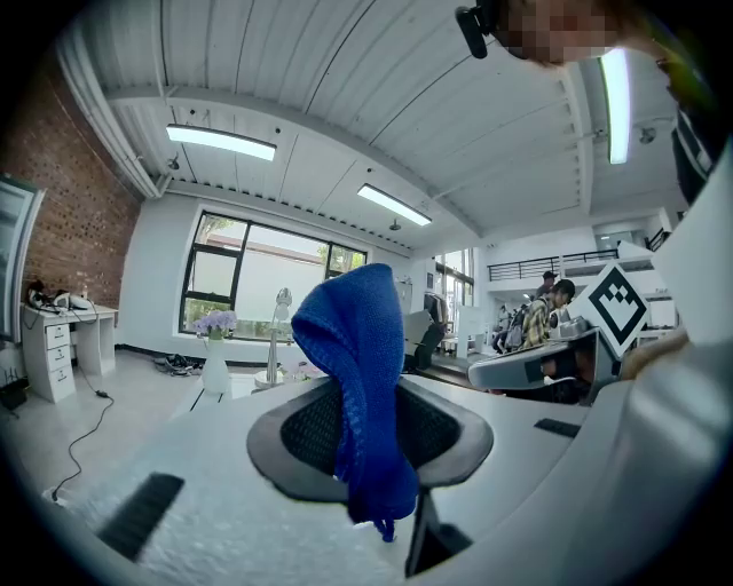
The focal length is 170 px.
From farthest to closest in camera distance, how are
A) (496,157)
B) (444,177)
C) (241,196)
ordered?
1. (241,196)
2. (444,177)
3. (496,157)

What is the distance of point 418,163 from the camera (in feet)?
5.56

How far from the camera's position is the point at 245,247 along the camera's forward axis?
273.6cm

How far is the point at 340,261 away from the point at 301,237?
980 mm

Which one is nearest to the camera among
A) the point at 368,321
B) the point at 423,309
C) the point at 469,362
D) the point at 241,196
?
the point at 368,321

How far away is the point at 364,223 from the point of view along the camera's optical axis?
335.5 centimetres

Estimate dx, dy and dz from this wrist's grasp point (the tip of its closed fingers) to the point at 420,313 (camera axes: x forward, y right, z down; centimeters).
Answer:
(376.4, 125.5, 48.8)

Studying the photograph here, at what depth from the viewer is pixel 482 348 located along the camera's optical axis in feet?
12.30

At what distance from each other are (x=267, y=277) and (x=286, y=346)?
1.30m

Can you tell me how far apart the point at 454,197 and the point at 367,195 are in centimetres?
132.3

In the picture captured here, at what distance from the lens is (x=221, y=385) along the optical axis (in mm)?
468

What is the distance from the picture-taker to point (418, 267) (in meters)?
4.68

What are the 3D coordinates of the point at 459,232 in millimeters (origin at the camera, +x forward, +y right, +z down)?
(3239, 1939, -1181)

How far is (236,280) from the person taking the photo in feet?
8.58

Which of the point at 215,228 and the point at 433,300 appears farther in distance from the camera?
the point at 433,300

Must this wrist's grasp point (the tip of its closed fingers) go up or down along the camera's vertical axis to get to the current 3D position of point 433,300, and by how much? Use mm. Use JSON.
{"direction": "down", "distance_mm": 231}

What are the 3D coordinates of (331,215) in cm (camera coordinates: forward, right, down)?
(314.4, -66.7, -142.7)

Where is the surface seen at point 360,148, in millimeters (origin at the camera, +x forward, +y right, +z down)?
(1457, -61, -1430)

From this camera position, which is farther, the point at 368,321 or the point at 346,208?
the point at 346,208

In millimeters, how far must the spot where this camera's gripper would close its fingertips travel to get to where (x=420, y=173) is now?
2394

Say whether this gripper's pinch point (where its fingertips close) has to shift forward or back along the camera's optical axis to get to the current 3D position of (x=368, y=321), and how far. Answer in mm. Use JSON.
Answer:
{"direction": "back", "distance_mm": 21}

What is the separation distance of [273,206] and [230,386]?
3.05m

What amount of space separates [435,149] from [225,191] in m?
3.20

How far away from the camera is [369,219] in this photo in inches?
124.38

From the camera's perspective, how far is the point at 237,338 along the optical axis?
257.0 centimetres

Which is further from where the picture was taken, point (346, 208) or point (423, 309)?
point (423, 309)

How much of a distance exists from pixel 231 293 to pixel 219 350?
2752 mm
